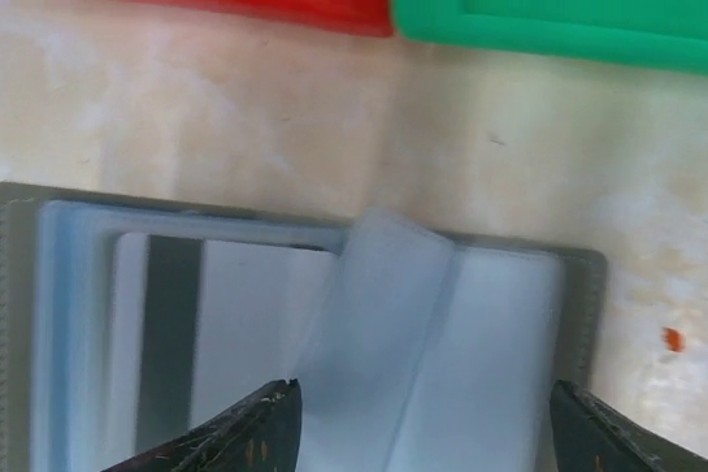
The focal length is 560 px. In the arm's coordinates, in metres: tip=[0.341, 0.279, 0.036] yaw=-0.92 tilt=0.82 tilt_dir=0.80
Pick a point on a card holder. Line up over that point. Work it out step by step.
Card holder: pixel (13, 202)
Spot straight below the gripper: (426, 384)
Offset right in the picture: about -0.082 m
Offset up in the picture: about 0.046 m
Picture right, in the arm's axes = (cos(yaw), sin(yaw)) = (cos(-0.92), sin(-0.92)) = (0.606, -0.796)
Picture up, in the arm's axes = (-sin(yaw), cos(yaw)) = (0.796, 0.606)
Move = offset right * picture right + offset up * picture up = -0.082 * (0.606, -0.796) + 0.046 * (0.796, 0.606) = (-0.013, 0.093) m
Target = tip + move = (0.341, 0.279) + (-0.013, 0.093) = (0.328, 0.372) m
Length of the move = sqrt((-0.013)^2 + 0.093^2) = 0.094 m
Lined up to begin with (within 0.02 m)? 0.094 >= 0.02, so no
